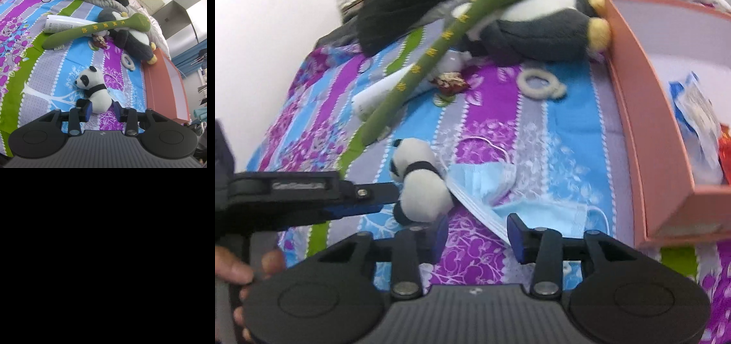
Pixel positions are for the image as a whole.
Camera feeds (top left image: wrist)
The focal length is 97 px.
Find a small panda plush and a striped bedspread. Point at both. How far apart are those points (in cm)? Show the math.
Small panda plush: pixel (98, 89), depth ≈ 20.1 cm
Striped bedspread: pixel (51, 80), depth ≈ 19.2 cm
Offset across the image ≈ 10.5 cm
Depth offset = 20.1 - 19.2 = 0.9 cm
Distance = √(offset across the image² + depth offset²) = √(10.5² + 0.9²) = 10.5 cm
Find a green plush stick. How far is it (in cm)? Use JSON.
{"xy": [93, 27], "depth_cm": 25.5}
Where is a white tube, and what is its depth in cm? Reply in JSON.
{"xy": [60, 24], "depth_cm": 22.1}
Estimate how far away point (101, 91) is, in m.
0.200
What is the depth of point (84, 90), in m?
0.232
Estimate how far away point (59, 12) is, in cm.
27.4
